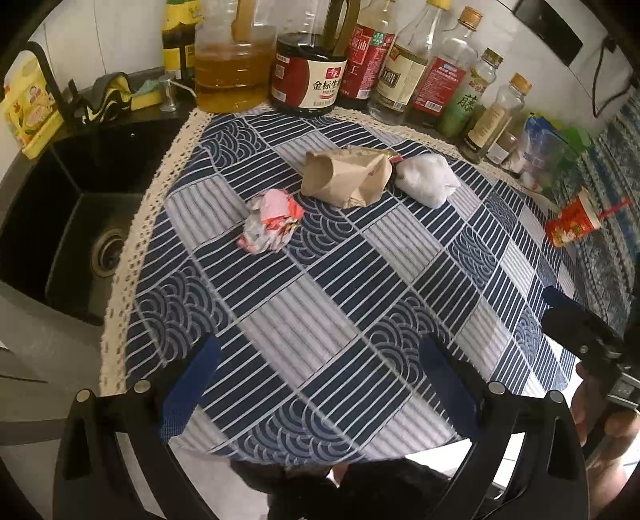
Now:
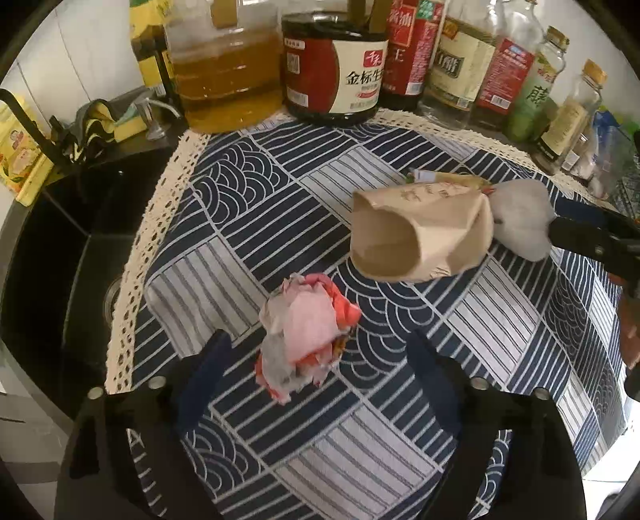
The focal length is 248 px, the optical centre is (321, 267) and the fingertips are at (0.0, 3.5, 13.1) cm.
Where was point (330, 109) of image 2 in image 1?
[300, 104]
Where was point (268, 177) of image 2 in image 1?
[253, 144]
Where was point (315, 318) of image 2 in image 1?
[277, 204]
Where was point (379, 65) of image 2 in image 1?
[337, 77]
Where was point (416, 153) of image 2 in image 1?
[355, 137]
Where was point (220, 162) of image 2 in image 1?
[222, 131]
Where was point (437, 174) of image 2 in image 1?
[362, 147]
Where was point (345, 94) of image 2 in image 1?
[311, 95]
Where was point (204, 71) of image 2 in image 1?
[217, 68]
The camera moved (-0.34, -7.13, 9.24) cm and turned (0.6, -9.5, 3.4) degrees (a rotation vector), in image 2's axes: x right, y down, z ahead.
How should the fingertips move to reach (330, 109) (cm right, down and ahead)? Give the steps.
Same point in image 1: (300, 104)
Lens distortion: too large to triangulate
Depth by eye ≈ 19.7 cm
Right of the camera ≈ 0.8 cm
Down from the camera ≈ -14.7 cm
From the fingertips = (right, down, depth) − fingertips = (0.8, -14.7, 19.7) − (0.0, 3.5, 13.1) = (0.8, -18.2, 6.6) cm
If I closed now, would that point be between the fingertips? no
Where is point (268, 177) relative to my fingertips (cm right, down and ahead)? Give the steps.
Same point in image 1: (253, 144)
Lens distortion: too large to triangulate
Depth by eye ≈ 18.8 cm
Right of the camera ≈ -4.3 cm
Down from the camera ≈ -7.2 cm
From the fingertips = (right, down, depth) − fingertips = (-4.3, -7.2, 18.8) − (0.0, 3.5, 13.1) = (-4.3, -10.7, 5.7) cm
If I closed now, would that point be between the fingertips? no
